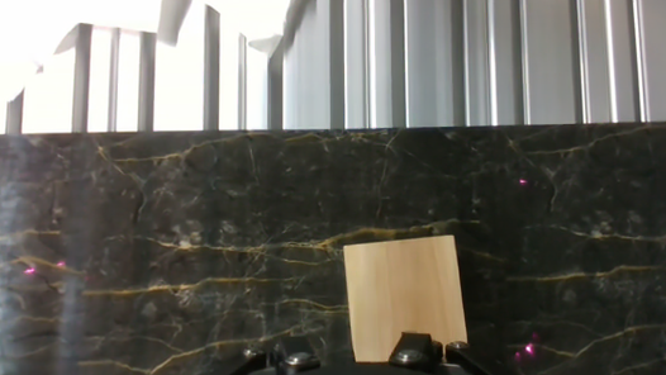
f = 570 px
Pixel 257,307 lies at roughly 354 mm from the camera.
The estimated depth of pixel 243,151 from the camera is 365 mm.
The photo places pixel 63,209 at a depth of 360 mm.
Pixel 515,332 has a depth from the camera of 353 mm.
